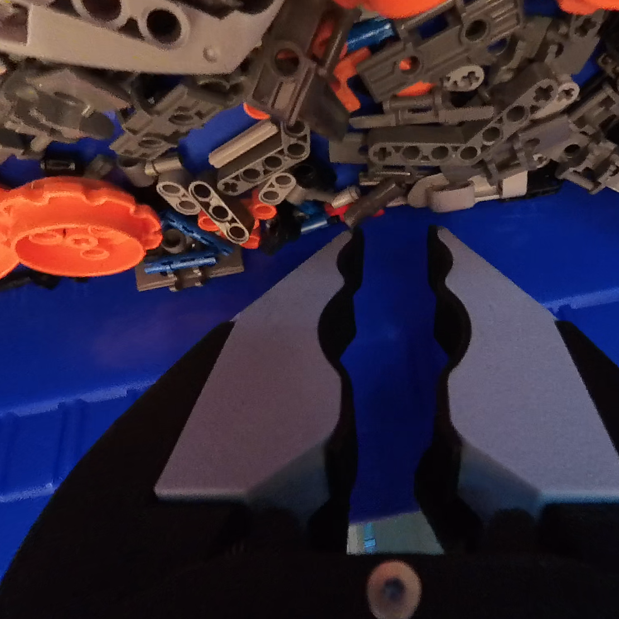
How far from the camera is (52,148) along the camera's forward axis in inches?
5.07

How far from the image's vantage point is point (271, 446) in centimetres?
7.3

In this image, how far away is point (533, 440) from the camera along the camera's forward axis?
6.6cm

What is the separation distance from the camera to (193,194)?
138 millimetres

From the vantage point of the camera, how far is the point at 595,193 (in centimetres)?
13.9

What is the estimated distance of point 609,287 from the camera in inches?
5.09

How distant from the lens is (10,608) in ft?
0.203

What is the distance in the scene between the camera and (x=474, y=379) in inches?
3.03

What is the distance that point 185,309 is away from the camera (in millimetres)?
168
